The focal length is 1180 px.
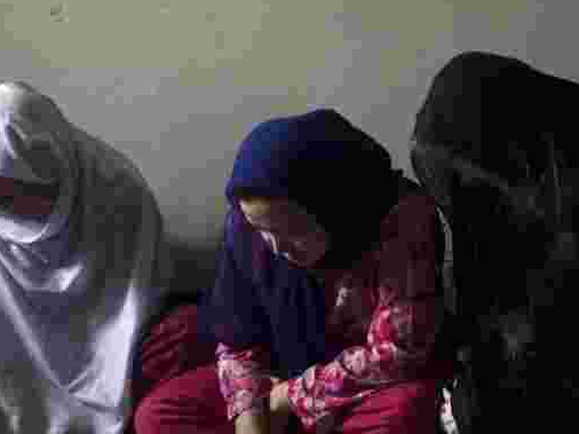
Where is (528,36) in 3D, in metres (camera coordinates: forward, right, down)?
(2.32, 0.46, -0.35)

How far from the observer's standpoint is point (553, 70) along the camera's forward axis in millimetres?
2331

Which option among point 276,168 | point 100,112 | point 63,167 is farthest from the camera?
point 100,112

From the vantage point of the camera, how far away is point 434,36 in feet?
7.74

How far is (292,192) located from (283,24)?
2.44 feet

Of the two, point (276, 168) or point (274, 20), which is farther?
point (274, 20)

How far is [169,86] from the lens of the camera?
2.49m

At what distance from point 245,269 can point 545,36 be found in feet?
2.58

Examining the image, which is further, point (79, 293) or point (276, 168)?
point (79, 293)

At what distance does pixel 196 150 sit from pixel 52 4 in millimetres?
433

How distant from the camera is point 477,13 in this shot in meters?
2.33

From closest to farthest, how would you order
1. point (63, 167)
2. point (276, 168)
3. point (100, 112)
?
1. point (276, 168)
2. point (63, 167)
3. point (100, 112)

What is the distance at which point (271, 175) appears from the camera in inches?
68.3

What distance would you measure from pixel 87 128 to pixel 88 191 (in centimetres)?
43

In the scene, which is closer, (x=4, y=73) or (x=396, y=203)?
(x=396, y=203)

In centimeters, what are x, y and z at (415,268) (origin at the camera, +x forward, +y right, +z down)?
(181, 19, 8)

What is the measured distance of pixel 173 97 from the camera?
8.21 ft

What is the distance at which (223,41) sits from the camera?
2.44m

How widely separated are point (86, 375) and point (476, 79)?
91cm

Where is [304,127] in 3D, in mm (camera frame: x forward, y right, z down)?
(1789, 23, -134)

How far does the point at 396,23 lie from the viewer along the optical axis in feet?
7.75

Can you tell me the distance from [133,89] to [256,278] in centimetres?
73

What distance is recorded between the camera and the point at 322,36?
2.40 metres
